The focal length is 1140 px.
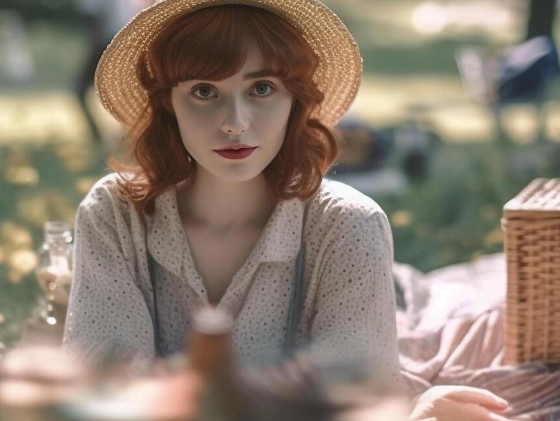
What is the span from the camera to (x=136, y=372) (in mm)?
1696

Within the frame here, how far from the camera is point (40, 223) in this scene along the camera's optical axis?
5.41m

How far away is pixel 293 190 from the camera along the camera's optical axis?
293 centimetres

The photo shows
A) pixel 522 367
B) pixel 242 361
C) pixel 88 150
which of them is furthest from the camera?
pixel 88 150

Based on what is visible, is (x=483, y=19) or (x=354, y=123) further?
(x=483, y=19)

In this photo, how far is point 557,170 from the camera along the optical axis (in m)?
6.62

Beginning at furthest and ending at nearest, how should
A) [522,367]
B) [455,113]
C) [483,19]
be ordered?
[483,19], [455,113], [522,367]

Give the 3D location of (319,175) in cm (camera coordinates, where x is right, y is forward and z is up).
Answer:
(10, 295, 9)

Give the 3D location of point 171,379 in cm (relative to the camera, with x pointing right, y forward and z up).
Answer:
(-14, 152, -22)

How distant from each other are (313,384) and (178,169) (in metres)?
1.54

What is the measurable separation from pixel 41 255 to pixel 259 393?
99.2 inches

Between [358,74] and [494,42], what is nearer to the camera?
[358,74]

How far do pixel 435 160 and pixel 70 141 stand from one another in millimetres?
3050

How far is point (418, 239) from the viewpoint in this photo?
5.88 metres

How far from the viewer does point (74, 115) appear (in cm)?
1227

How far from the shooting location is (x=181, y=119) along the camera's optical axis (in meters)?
2.76

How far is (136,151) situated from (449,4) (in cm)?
2973

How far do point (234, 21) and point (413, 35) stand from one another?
23077mm

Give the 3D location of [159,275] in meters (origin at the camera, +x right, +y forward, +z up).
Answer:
(-0.32, 2.99, -0.17)

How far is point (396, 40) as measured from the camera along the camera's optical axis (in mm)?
23887

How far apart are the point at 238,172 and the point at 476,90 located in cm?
615

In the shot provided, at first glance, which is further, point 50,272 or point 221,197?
point 50,272

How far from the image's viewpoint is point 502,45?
21069 mm
